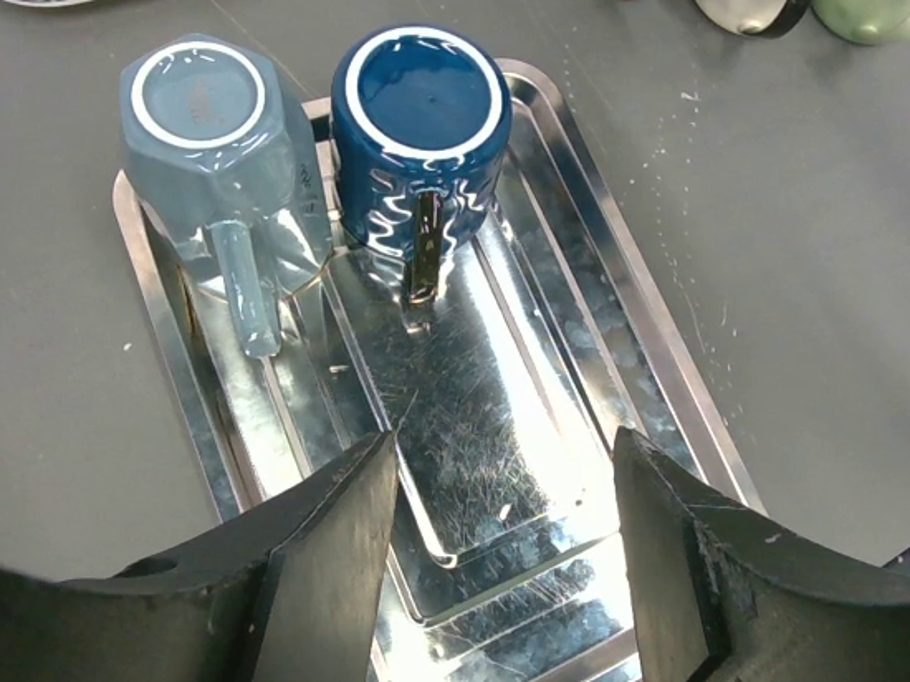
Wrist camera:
Vertical direction in the photo, the grey-blue mug at (222, 172) to the metal tray at (546, 346): down.
In this photo, the way the dark blue mug at (421, 105) must go, left or right, to reach the grey-blue mug at (222, 172) is left.
Compared with the metal tray at (546, 346), the grey-blue mug at (222, 172) sits to the left in the photo.
the metal tray at (546, 346) is the destination; in depth from the camera, the grey-blue mug at (222, 172) goes farther
Sliding the metal tray at (546, 346) over to the dark blue mug at (421, 105) would move it in the image in this vertical direction: up.
